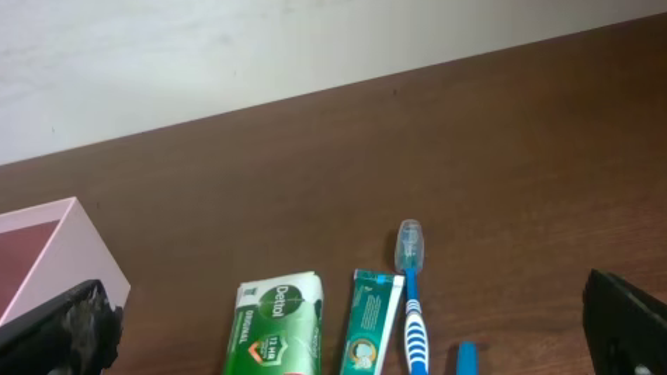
Relative to the green toothpaste tube at pixel (375, 298), the green Dettol pack at pixel (271, 364) is on the left in the image.
In this photo, the way the green Dettol pack at pixel (271, 364) must go, left or right, to reach the toothbrush at pixel (409, 245) is right.
Vertical direction of the toothbrush at pixel (409, 245) from the green Dettol pack at pixel (271, 364) in the frame: up
In this shot, the vertical image direction of the green toothpaste tube at pixel (375, 298) with respect to the green Dettol pack at pixel (271, 364) is up.
